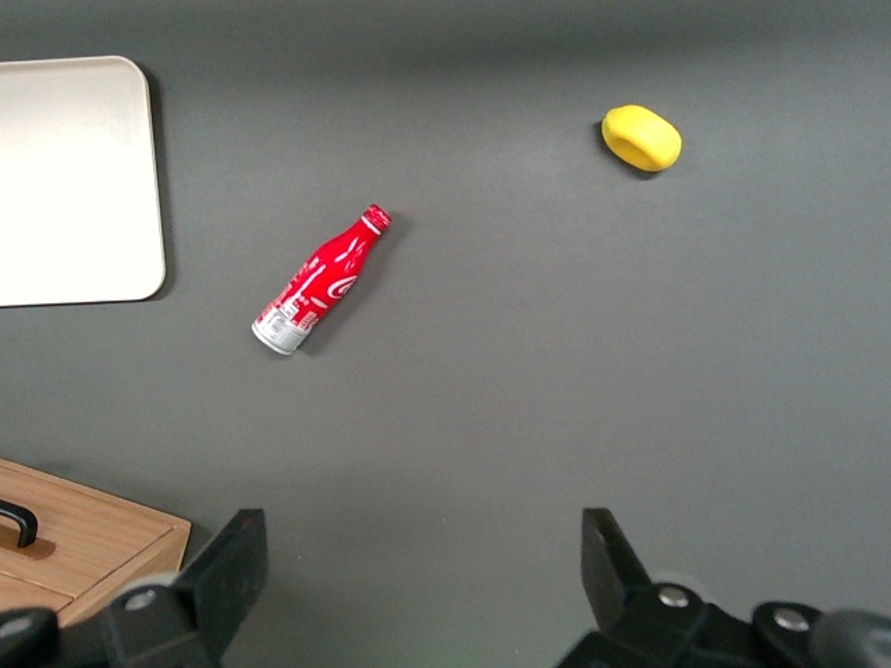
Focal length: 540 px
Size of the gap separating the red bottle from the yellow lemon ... 0.235 metres
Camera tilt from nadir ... 6 deg
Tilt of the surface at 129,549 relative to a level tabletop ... 89 deg
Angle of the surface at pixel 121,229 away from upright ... 90 deg
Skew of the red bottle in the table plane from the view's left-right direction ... 47 deg
